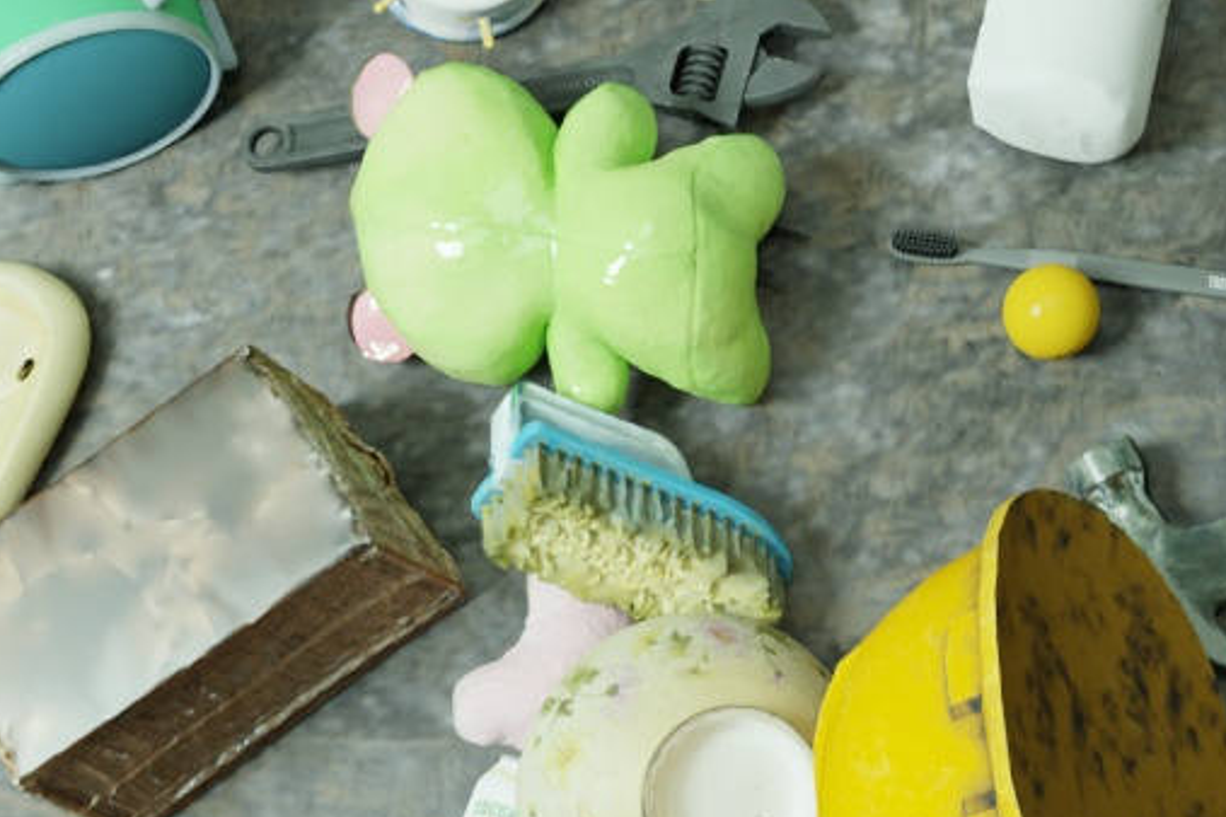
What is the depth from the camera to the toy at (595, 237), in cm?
93.5
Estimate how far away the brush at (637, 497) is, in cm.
91.1
